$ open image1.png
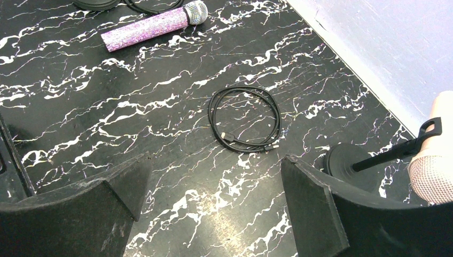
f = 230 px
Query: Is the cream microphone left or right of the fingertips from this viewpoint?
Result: right
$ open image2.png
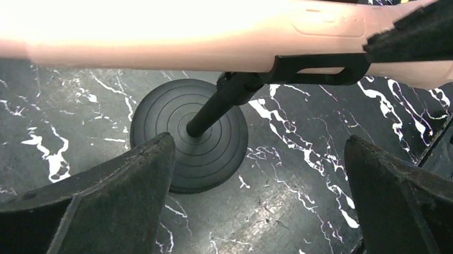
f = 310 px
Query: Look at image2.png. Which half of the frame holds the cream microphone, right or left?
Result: left
